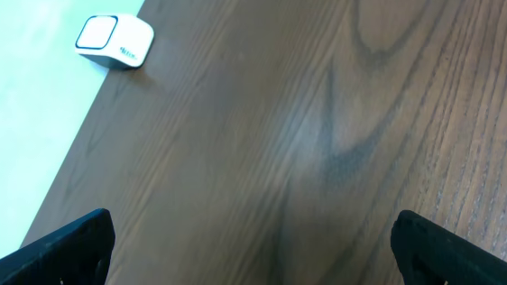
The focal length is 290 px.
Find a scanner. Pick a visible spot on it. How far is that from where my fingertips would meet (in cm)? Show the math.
Where the fingertips would meet: pixel (247, 226), depth: about 9.5 cm
Scanner: pixel (115, 41), depth: about 49.5 cm
Forward = object depth - fingertip depth = 49.5 - 9.5 = 40.0 cm
Right of the fingertips: about -22.9 cm
Down from the fingertips: about -17.3 cm
Total distance = sqrt(forward^2 + right^2 + down^2) = sqrt(40.0^2 + (-22.9)^2 + (-17.3)^2) = 49.2 cm
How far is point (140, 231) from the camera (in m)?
0.351
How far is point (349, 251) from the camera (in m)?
0.202
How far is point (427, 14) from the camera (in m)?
0.233
